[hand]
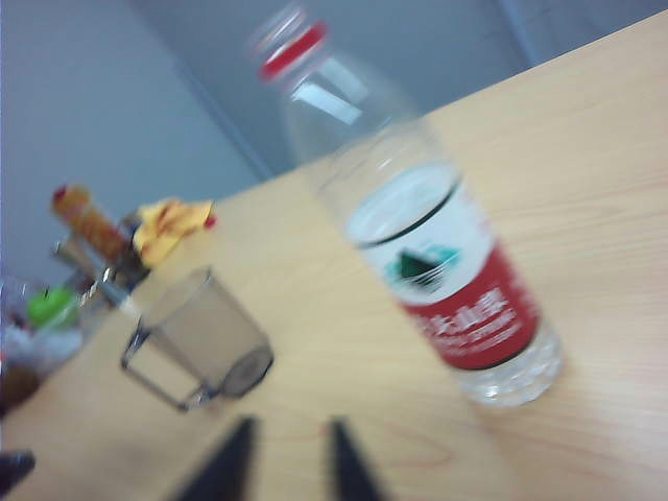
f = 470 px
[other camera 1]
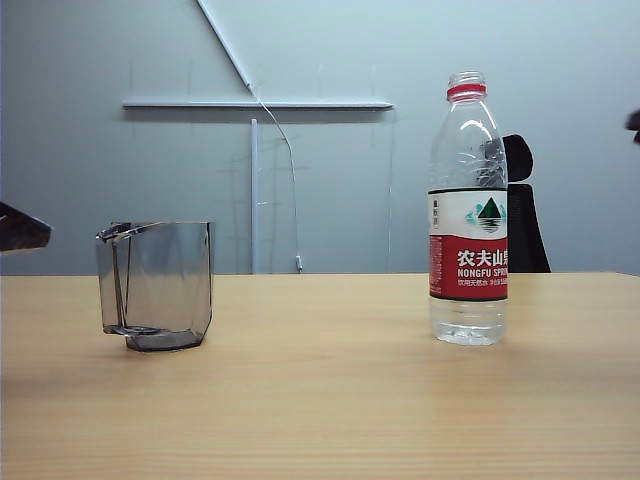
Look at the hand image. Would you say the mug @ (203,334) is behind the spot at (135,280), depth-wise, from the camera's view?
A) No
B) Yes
A
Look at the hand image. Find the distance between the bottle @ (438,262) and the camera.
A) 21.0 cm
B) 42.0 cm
A
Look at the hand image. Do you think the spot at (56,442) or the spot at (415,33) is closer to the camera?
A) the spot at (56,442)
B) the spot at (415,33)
A
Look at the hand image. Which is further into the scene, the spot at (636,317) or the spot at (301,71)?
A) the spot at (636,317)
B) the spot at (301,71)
A
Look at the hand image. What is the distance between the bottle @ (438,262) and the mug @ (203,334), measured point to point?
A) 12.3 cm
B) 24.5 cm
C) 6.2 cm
B
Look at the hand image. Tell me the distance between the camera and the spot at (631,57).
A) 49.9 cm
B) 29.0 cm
A
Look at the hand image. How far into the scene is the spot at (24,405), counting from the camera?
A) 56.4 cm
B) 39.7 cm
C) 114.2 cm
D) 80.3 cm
D
